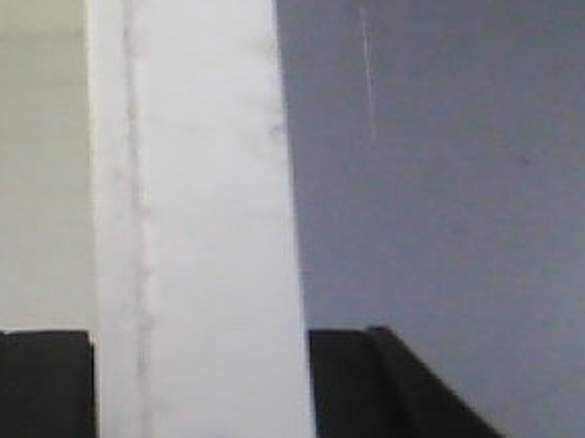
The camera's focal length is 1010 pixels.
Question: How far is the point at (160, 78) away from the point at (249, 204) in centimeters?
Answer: 1.5

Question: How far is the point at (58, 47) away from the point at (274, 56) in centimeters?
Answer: 23.4

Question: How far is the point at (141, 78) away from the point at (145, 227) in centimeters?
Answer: 1.4

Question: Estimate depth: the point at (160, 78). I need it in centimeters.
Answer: 9.2

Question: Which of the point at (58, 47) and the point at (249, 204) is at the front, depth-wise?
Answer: point at (249, 204)

